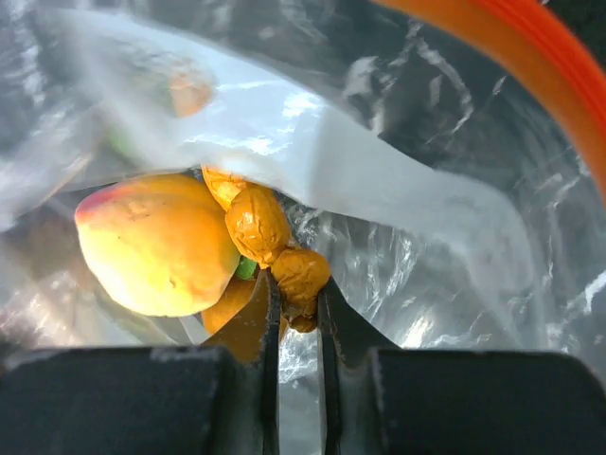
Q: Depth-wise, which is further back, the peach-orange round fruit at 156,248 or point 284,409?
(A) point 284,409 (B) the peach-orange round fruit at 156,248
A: (A) point 284,409
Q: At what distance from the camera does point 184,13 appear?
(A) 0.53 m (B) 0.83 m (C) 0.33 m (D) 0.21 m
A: (D) 0.21 m
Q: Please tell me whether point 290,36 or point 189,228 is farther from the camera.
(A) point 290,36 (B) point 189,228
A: (A) point 290,36
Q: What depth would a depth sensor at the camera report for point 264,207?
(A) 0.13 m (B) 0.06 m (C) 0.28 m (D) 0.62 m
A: (A) 0.13 m
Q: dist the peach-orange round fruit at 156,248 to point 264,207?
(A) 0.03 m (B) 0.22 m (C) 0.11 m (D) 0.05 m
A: (D) 0.05 m
